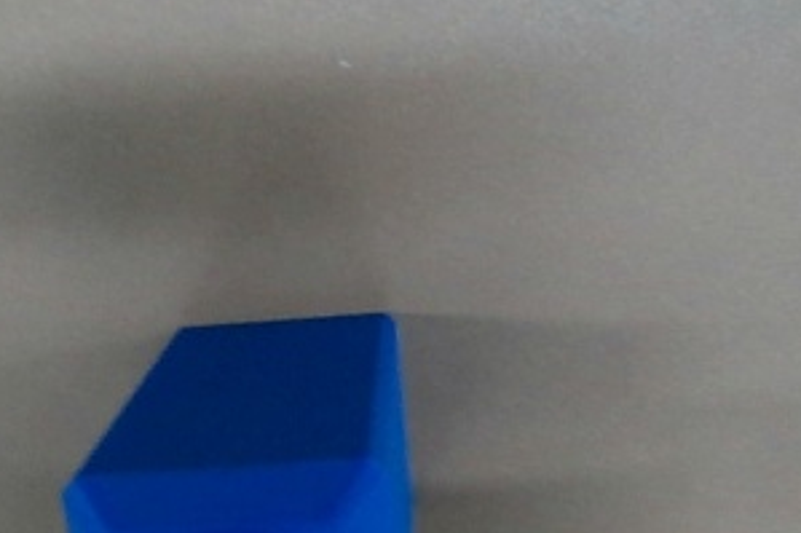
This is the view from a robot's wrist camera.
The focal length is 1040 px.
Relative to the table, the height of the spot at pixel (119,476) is 6 cm.
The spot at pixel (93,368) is 0 cm above the table.
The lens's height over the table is 19 cm.
